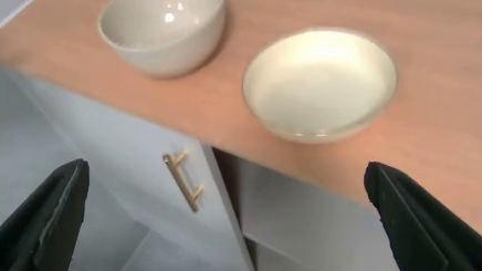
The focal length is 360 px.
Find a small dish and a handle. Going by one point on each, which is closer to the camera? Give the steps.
Small dish: pixel (321, 77), depth ≈ 37.3 cm
Handle: pixel (174, 163), depth ≈ 48.0 cm
Compare the depths: 37.3 < 48.0
Closer to the camera: small dish
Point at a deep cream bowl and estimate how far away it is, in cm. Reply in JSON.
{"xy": [161, 19], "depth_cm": 46.3}
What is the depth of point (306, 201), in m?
0.694
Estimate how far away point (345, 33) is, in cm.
36.9
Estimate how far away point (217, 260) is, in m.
0.939
